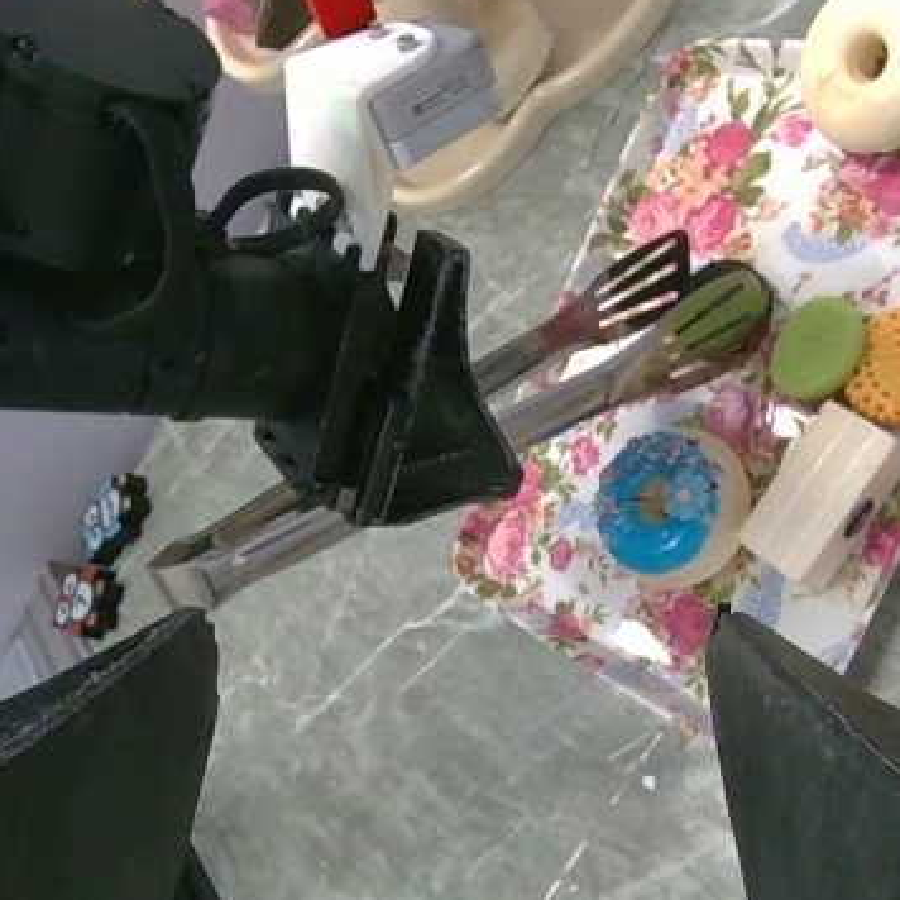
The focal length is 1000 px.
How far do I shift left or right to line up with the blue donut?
0.075 meters right

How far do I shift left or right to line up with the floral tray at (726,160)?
0.112 meters right

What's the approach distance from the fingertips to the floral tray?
0.351 meters

